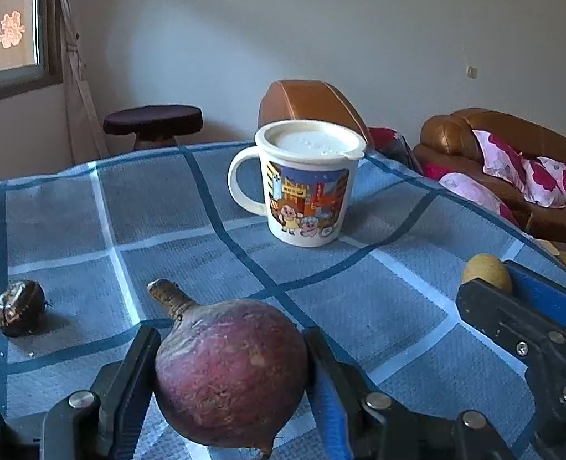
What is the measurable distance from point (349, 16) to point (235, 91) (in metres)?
0.992

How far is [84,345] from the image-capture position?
18.0cm

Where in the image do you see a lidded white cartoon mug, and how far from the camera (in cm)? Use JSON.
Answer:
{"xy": [307, 182], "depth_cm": 27.5}

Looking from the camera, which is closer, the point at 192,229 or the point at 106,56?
the point at 192,229

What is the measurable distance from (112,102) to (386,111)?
2036 millimetres

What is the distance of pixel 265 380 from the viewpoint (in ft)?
0.272

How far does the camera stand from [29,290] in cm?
18.0

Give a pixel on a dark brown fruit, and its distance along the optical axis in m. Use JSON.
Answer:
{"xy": [20, 301], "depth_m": 0.173}

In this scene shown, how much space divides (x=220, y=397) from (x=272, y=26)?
2.425m

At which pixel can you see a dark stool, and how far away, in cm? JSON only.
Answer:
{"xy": [153, 123], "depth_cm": 177.8}

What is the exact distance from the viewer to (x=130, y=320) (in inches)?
7.97

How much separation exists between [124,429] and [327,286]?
0.702 ft

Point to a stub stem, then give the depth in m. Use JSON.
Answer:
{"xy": [173, 299], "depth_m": 0.108}

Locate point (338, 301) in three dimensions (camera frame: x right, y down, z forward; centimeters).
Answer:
(4.2, 5.3, 24.9)

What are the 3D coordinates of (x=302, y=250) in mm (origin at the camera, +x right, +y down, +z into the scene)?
(18, 19, 316)

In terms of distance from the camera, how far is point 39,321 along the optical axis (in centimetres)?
18.8

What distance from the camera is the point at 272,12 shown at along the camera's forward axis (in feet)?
6.512

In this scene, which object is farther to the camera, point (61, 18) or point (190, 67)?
point (190, 67)

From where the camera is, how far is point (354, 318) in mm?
234

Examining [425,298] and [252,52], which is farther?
[252,52]

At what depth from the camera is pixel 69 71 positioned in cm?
176.6
